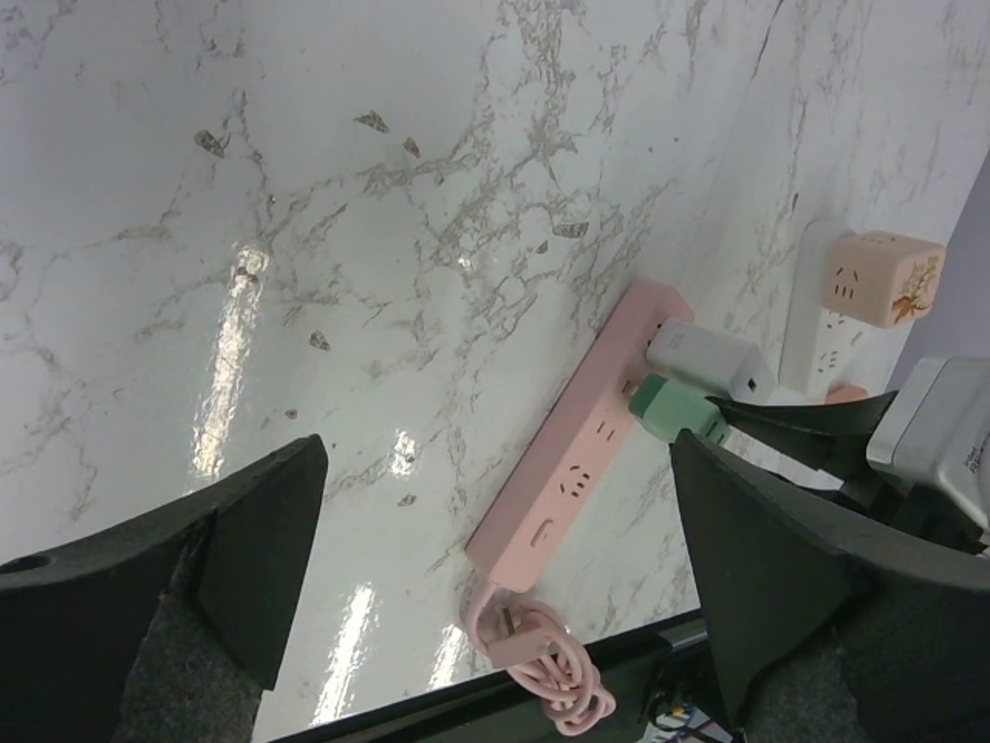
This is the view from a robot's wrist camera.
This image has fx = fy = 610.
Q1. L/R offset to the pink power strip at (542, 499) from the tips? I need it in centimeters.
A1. 2.3 right

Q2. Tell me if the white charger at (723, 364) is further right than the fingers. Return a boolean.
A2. True

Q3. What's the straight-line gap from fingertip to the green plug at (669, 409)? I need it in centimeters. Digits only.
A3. 20.2

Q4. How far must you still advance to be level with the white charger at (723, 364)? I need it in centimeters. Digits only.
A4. 13.2

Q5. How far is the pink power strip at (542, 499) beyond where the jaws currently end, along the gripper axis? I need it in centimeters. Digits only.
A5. 8.4

